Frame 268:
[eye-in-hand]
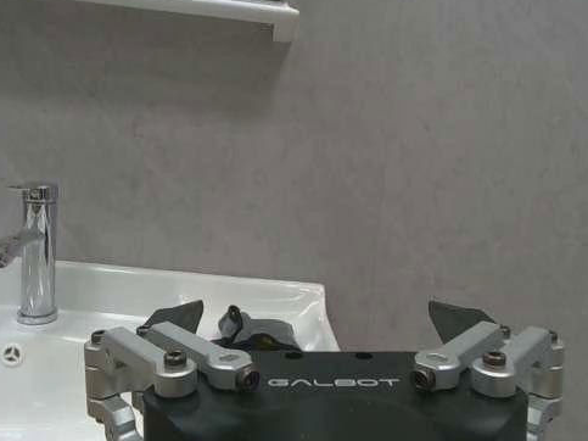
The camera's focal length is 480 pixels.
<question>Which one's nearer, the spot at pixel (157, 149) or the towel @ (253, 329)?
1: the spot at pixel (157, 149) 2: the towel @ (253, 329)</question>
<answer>2: the towel @ (253, 329)</answer>
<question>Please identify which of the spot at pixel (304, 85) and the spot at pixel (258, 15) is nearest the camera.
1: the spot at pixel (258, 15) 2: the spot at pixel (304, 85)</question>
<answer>1: the spot at pixel (258, 15)</answer>
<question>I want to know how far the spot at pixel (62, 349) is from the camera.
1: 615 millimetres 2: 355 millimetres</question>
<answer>1: 615 millimetres</answer>
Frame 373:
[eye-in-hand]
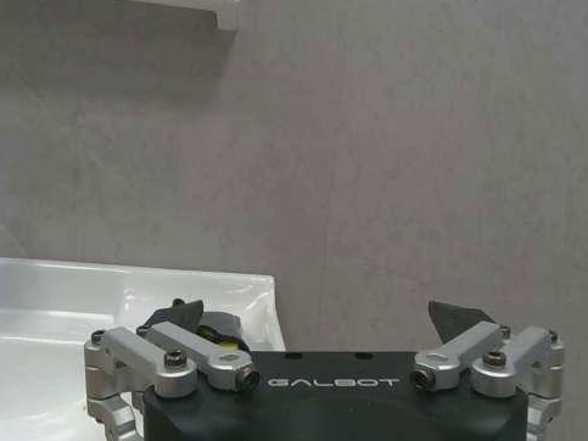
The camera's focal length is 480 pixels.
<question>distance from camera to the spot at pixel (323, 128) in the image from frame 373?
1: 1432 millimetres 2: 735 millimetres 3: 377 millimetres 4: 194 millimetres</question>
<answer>2: 735 millimetres</answer>
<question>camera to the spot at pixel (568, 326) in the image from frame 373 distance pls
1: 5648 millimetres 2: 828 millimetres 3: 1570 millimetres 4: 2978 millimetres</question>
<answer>2: 828 millimetres</answer>
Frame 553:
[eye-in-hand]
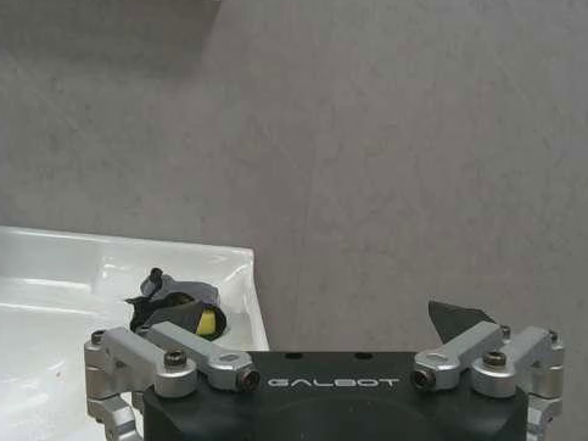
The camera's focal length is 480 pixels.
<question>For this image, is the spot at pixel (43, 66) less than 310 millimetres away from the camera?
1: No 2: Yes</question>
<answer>1: No</answer>
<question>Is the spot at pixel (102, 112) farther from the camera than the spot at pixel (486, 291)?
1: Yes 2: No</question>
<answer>2: No</answer>
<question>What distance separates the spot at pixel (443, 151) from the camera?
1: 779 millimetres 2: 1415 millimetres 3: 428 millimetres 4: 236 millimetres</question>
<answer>1: 779 millimetres</answer>
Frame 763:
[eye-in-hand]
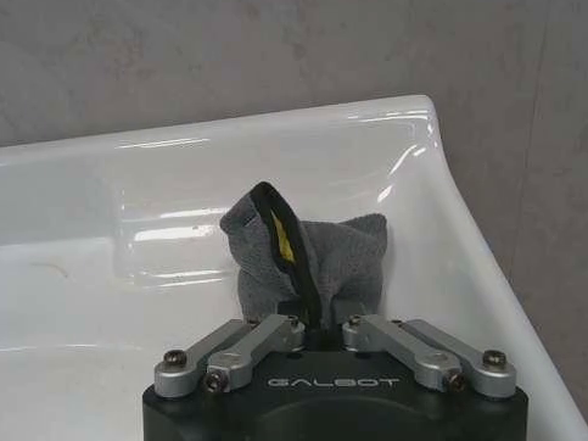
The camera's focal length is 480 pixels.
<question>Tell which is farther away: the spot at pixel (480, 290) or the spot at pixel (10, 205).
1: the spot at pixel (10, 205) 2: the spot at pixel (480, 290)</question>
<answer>1: the spot at pixel (10, 205)</answer>
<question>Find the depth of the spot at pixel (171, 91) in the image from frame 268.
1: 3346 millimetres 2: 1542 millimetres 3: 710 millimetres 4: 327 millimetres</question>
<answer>3: 710 millimetres</answer>
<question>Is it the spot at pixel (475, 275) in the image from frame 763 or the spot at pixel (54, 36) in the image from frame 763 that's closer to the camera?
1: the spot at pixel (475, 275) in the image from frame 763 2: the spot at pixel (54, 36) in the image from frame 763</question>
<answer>1: the spot at pixel (475, 275) in the image from frame 763</answer>
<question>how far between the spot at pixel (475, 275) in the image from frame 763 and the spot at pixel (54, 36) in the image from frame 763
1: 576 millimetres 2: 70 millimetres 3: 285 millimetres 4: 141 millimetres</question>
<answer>3: 285 millimetres</answer>
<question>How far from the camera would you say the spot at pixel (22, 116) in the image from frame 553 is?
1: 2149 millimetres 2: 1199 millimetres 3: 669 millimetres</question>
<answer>3: 669 millimetres</answer>
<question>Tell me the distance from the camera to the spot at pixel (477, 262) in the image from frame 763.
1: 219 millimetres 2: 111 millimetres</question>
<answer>1: 219 millimetres</answer>
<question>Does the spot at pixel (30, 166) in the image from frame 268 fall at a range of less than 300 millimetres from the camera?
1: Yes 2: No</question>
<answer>2: No</answer>
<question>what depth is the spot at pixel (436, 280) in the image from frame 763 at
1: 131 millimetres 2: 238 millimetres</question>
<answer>2: 238 millimetres</answer>
